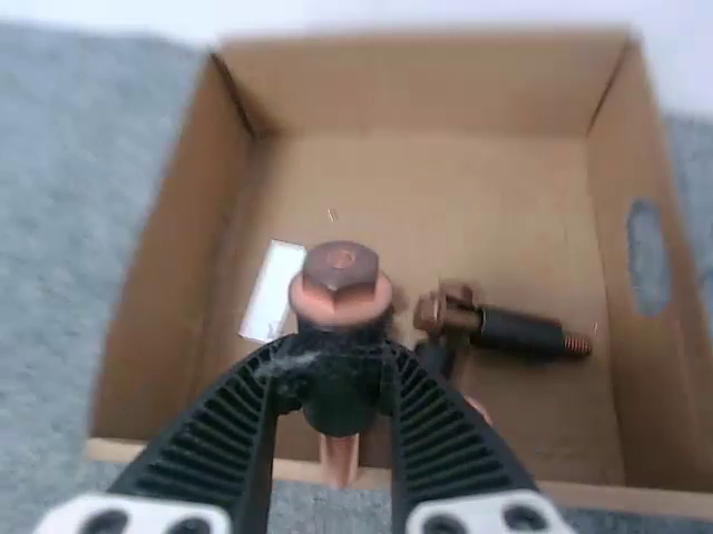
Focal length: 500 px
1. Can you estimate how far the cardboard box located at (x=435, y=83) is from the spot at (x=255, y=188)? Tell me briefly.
Roughly 107 mm in a straight line.
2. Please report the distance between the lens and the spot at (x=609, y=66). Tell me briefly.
About 226 mm.
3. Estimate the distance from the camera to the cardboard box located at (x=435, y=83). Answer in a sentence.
The cardboard box located at (x=435, y=83) sits about 246 mm away.
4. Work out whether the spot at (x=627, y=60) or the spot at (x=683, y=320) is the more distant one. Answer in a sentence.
The spot at (x=627, y=60) is deeper.
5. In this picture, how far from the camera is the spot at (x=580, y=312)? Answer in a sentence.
I'd say 227 mm.
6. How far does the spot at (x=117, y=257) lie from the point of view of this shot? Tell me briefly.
Roughly 263 mm from the viewpoint.
